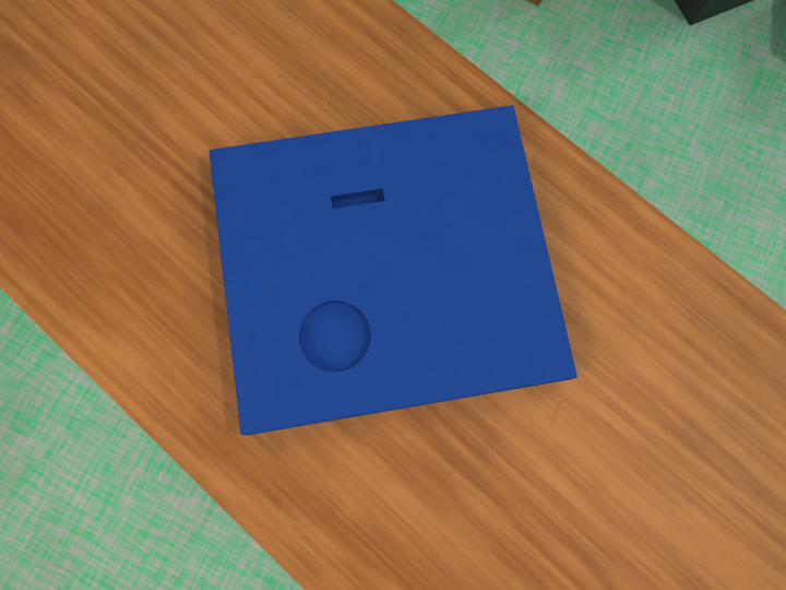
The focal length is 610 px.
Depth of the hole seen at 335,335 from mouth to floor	0.6 cm
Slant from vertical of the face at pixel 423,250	90°
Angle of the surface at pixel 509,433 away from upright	90°
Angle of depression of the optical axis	77°
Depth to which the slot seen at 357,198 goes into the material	0.8 cm
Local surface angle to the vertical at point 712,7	0°
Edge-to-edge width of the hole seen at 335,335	3.6 cm
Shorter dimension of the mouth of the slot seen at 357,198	0.7 cm
